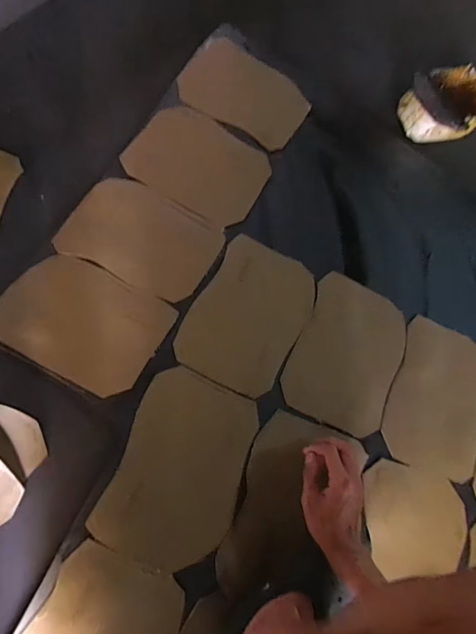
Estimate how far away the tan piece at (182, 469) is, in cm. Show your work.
Endpoints: (218, 387), (138, 562)
Actual size ≈ 26.7 cm
Size in pixels = √((218 - 138)² + (562 - 387)²) = 192 px
Focal length ≈ 400 px
Depth = focal length · actual size / size in pixels = 400 · 26.7 / 192 = 55.6 cm
